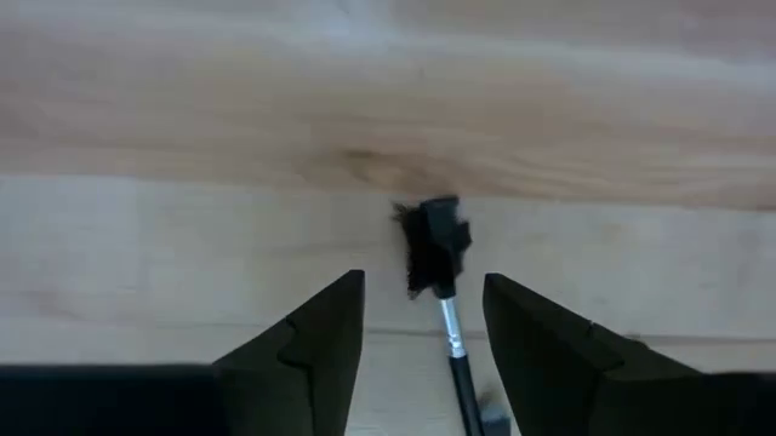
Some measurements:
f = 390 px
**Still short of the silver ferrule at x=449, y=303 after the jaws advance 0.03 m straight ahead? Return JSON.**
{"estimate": false}

